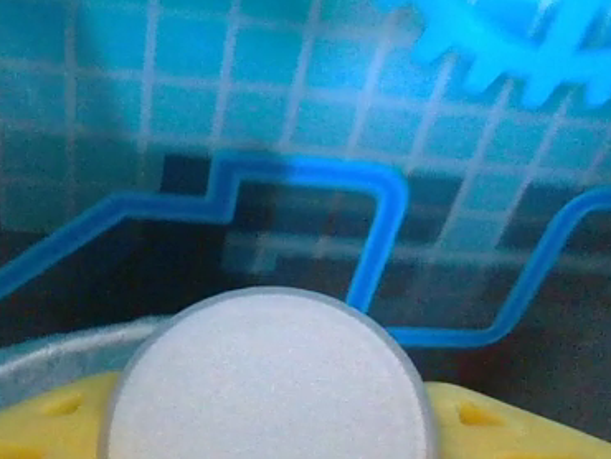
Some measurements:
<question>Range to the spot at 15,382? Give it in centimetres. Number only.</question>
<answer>23.7</answer>
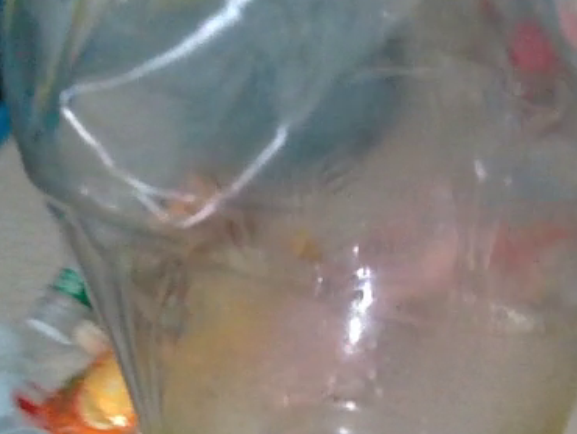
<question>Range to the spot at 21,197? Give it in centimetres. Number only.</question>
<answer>65.5</answer>
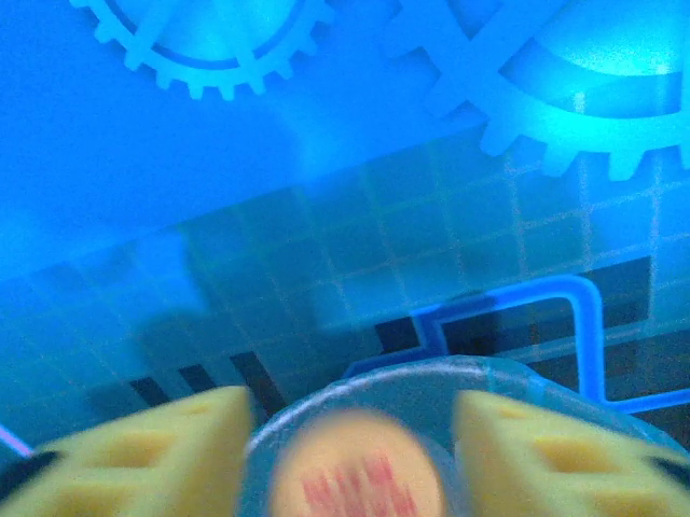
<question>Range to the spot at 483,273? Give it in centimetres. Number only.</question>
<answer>25.9</answer>
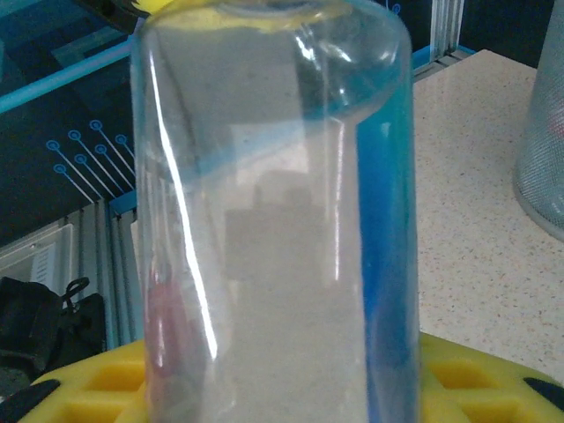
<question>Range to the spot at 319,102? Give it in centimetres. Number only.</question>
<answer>6.3</answer>
